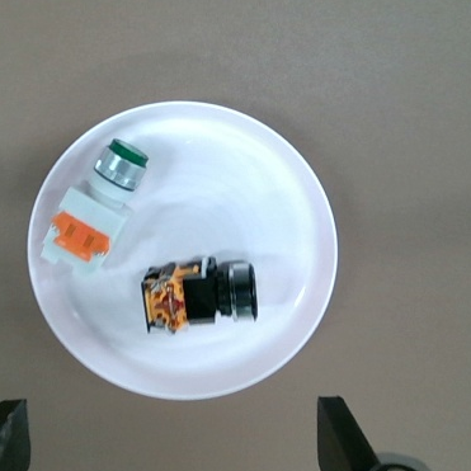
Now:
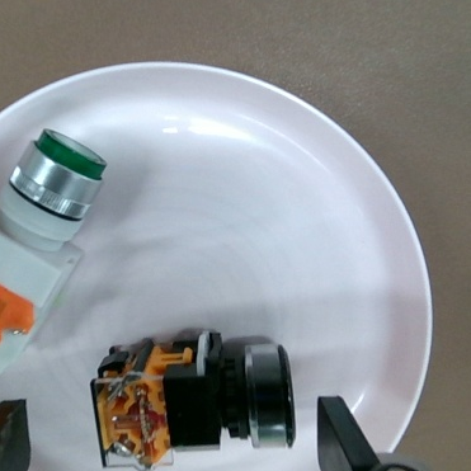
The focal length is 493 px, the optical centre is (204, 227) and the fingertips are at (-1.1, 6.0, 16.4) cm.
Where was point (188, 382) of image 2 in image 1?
[197, 281]
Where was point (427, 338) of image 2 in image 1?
[334, 260]
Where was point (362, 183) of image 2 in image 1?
[296, 169]
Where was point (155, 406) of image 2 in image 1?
[178, 297]
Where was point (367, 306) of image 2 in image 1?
[302, 241]
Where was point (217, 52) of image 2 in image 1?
[211, 90]
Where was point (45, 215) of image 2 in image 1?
[115, 187]
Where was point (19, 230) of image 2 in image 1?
[101, 196]
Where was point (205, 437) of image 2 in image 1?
[207, 313]
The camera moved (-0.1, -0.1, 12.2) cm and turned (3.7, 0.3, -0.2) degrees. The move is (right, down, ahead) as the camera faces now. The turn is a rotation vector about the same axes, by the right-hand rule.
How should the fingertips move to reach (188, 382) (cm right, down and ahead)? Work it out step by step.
Same point in image 1: (197, 281)
Lens distortion: small
Without the rotation = (197, 281) rotated by (-3.7, -0.3, 0.2) degrees = (194, 313)
Parallax in y = 313 - 382 = -69 px
Pixels from centre = 313 - 227 = 86 px
Depth = (focal length * move down - pixels from centre * move ahead) / parallax = (493 * (-0.1) - 86 * 12.2) / (-69) = (-49.3 - 1049.2) / (-69) = -1098.5 / (-69) = 15.9 cm
Right of the camera = (x - centre x) * depth / focal length = (188 - 204) * 15.9 / 493 = -0.5 cm
Down from the camera = (y - centre y) * depth / focal length = (382 - 227) * 15.9 / 493 = 5.0 cm
From the fingertips = (right, down, depth) - fingertips = (-0.5, 5.0, 15.9) - (-1.1, 6.0, 16.4) = (0.6, -1.0, -0.5) cm
Between the fingers? maybe
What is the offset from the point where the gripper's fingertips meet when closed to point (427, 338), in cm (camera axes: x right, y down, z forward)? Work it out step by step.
Same point in image 1: (334, 260)
Lens distortion: small
Without the rotation = (334, 260) rotated by (-3.7, -0.3, 0.2) degrees = (332, 293)
Parallax in x = 332 - 427 = -95 px
Pixels from centre = 332 - 204 = 128 px
Depth = (focal length * move right - pixels from centre * move ahead) / parallax = (493 * (-0.1) - 128 * 12.2) / (-95) = (-49.3 - 1561.6) / (-95) = -1610.9 / (-95) = 17.0 cm
Right of the camera = (x - centre x) * depth / focal length = (427 - 204) * 17.0 / 493 = 7.7 cm
Down from the camera = (y - centre y) * depth / focal length = (338 - 227) * 17.0 / 493 = 3.8 cm
From the fingertips = (right, down, depth) - fingertips = (7.7, 3.8, 17.0) - (-1.1, 6.0, 16.4) = (8.8, -2.2, 0.6) cm
Between the fingers? no
